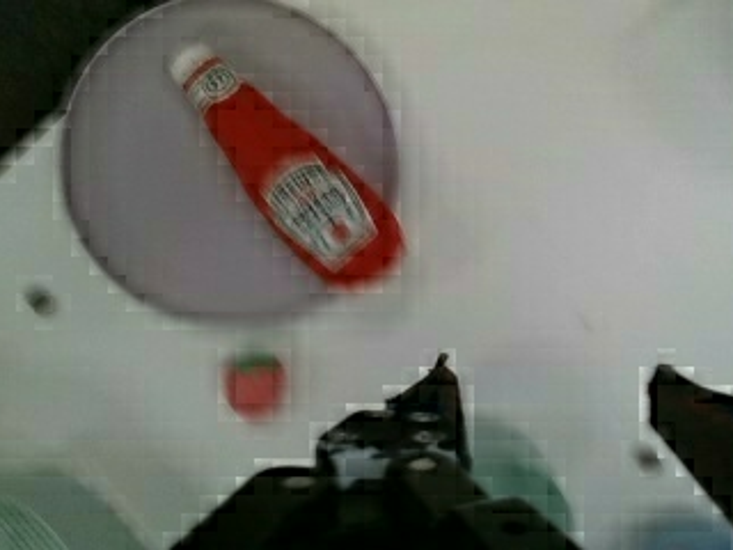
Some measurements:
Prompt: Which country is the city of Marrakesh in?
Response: Marrakesh is in Morocco.

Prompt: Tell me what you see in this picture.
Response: A red ketchup bottle lies across a round grayish-purple disc on a white surface, with a small red item with a green top nearby and dark gripper fingers in front.

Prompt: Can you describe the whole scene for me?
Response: The view looks down on a white surface where a ketchup bottle with a white cap rests on a round, grayish-purple plate-like object. Below it is a small red item with a green top, and dark gripper fingers reach in from the bottom and right. Greenish objects are partly visible along the bottom edge, and the image is rather blurry.

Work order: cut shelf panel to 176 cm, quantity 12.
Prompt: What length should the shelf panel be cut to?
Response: 176 cm

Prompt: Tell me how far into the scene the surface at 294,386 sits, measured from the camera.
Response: Around 53 cm.

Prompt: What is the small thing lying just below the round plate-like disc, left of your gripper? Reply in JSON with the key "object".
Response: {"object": "small red strawberry- or tomato-like item with a green top"}

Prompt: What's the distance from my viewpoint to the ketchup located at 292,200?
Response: Around 48 cm.

